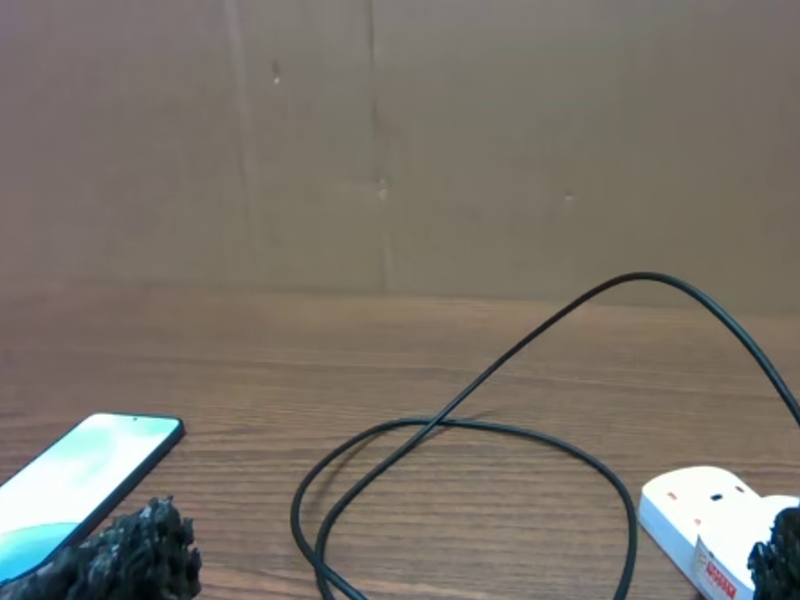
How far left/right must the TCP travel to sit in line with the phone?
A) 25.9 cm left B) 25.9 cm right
A

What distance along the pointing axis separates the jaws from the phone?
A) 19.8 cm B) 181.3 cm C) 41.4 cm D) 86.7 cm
A

